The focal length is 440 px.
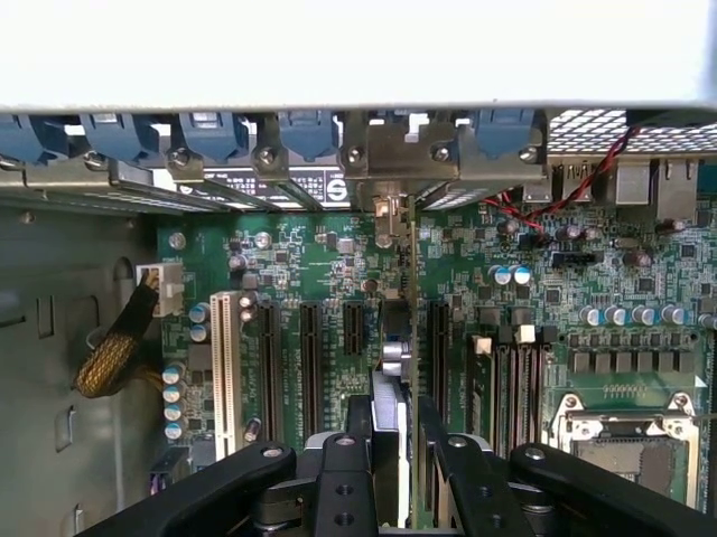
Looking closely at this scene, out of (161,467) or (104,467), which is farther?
(161,467)

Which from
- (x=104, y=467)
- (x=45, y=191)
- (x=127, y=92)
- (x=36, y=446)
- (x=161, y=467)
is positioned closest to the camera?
(x=127, y=92)

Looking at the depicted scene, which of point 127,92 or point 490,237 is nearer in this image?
point 127,92

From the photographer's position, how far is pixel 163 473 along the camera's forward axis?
0.656ft

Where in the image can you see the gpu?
(410, 336)

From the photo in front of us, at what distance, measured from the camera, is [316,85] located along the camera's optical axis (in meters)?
0.060

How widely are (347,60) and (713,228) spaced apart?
9.19 inches

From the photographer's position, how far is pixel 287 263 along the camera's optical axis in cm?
21.4

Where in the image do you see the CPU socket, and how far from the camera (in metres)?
(629, 442), 0.218 metres

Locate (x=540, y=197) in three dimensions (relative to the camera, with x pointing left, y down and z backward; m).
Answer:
(-0.082, -0.034, -0.196)

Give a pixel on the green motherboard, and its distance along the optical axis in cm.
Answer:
(314, 256), 21.4 cm

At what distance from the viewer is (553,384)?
0.219 metres

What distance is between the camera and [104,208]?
0.165m

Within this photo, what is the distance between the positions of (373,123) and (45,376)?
139 mm

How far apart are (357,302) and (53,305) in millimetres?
121

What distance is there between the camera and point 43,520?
147 mm

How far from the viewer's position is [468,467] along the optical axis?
0.091 meters

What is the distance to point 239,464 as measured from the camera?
94 mm

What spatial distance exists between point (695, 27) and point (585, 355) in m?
0.180

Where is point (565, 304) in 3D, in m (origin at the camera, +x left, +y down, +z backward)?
(-0.102, 0.015, -0.215)
